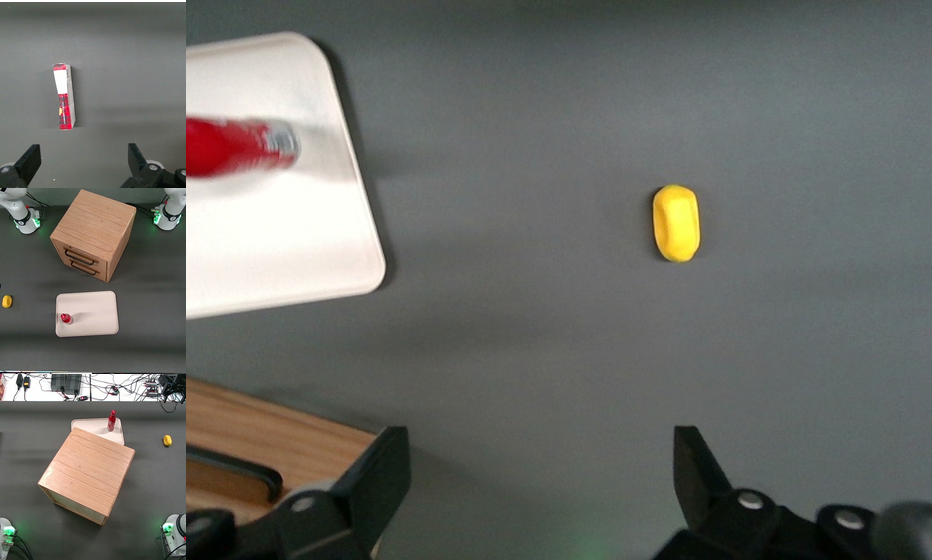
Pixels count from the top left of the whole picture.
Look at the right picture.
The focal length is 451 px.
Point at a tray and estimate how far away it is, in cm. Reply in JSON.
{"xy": [290, 245], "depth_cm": 50.0}
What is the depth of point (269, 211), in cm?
48.8
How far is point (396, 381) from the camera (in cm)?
55.9
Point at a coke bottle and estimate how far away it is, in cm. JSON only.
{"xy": [234, 148], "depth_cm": 37.2}
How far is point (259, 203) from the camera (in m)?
0.486
